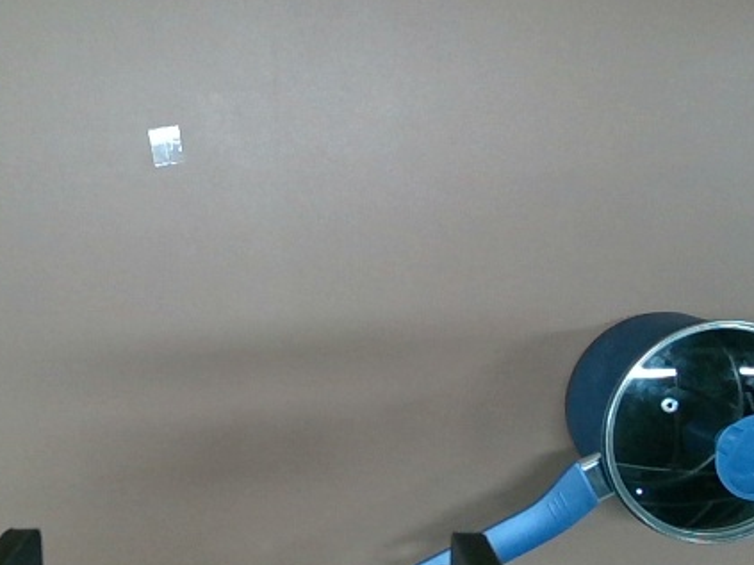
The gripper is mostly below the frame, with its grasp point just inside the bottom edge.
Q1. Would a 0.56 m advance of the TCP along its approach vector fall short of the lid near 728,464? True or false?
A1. False.

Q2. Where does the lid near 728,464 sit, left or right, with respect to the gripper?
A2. right

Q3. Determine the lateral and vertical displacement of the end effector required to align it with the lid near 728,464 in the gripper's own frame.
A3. 0.307 m to the right, then 0.087 m down.

